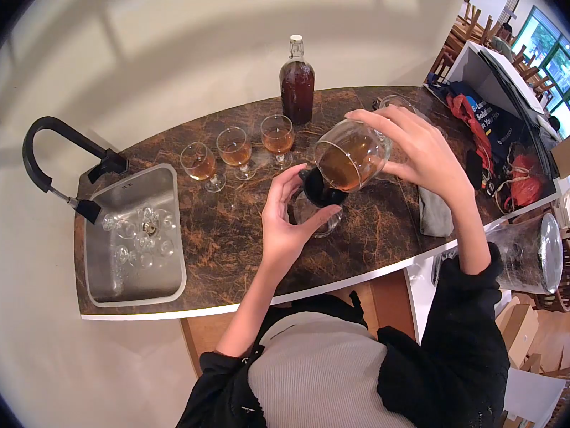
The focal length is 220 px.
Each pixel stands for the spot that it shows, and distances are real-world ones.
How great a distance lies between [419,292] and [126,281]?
3.959 feet

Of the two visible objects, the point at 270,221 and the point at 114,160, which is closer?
the point at 270,221

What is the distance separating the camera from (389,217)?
54.6 cm

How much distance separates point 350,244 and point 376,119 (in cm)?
38.1

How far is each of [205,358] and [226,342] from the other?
0.06m

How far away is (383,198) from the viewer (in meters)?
0.56

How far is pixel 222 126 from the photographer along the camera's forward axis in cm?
65.0

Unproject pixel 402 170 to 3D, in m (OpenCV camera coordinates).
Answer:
(0.147, -0.054, 0.243)

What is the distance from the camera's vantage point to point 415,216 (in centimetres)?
54.4

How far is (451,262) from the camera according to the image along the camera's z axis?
0.33 metres

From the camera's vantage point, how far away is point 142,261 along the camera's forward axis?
28.21 inches

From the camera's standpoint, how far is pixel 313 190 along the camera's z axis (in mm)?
301

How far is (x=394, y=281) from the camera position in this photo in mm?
914

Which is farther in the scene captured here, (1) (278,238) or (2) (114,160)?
(2) (114,160)

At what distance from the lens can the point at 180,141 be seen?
2.119ft

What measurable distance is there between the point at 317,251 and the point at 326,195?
25.4 cm

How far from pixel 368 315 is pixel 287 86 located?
1.39m

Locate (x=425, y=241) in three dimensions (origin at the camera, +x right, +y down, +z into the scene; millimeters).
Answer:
(396, 77, 525)

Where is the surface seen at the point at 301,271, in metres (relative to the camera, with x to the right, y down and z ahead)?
(0.039, 0.141, 0.524)

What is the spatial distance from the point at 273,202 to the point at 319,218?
0.06 meters
